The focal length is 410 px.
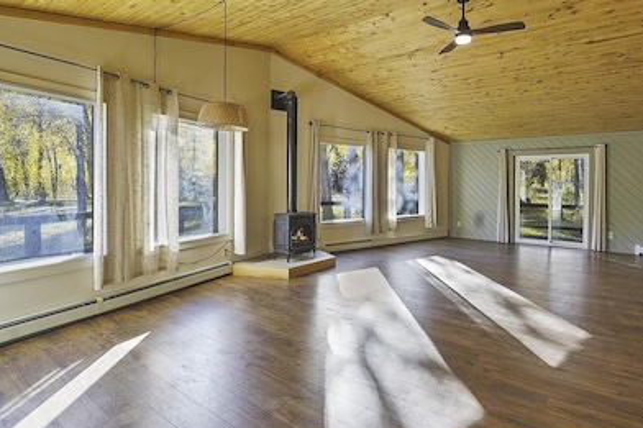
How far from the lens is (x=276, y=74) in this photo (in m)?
6.39

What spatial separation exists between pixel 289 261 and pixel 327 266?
0.64m

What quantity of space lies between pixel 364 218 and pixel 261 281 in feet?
10.2

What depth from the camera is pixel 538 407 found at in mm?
2273

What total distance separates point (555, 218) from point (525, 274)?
3319 mm

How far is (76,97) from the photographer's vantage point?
13.5 ft

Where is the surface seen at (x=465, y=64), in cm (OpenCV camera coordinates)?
(211, -217, 559)

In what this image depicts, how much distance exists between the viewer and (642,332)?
330 centimetres

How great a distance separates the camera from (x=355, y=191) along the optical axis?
8.02 m

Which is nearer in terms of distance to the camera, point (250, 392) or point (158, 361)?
point (250, 392)

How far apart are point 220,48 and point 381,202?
13.9ft

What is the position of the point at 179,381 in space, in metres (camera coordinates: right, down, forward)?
(-0.90, 1.09, 2.87)

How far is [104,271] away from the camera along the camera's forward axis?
4.33 m

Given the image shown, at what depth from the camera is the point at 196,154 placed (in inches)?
218

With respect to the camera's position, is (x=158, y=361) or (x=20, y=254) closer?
(x=158, y=361)

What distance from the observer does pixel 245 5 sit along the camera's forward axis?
13.7 ft

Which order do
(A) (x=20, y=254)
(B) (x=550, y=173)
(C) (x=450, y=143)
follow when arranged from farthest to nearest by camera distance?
(C) (x=450, y=143) > (B) (x=550, y=173) > (A) (x=20, y=254)

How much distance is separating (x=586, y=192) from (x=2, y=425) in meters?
8.76

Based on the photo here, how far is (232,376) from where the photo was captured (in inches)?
114

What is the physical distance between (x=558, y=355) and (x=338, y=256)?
466cm

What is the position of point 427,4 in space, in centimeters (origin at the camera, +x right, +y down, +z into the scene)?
(118, -231, 424)

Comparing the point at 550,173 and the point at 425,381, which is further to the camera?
the point at 550,173

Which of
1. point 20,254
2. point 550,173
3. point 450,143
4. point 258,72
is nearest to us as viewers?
point 20,254
